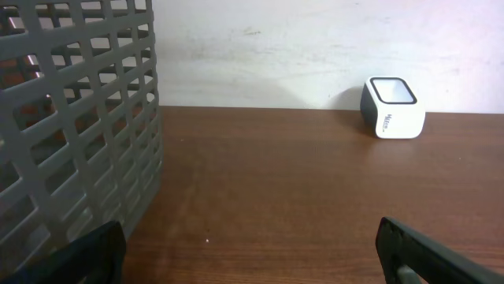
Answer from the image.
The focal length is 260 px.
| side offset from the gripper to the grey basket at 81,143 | Left: 12.0 cm. |
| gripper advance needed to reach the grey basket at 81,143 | 9.0 cm. |
